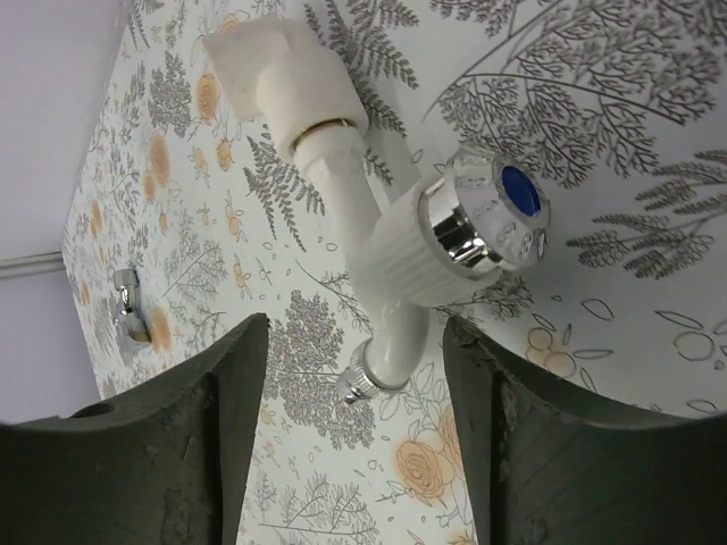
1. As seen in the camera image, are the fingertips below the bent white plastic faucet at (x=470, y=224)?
Yes.
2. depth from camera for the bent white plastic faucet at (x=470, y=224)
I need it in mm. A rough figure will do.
The bent white plastic faucet at (x=470, y=224) sits about 115 millimetres away.
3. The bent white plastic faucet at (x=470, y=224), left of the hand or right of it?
I'd say right.
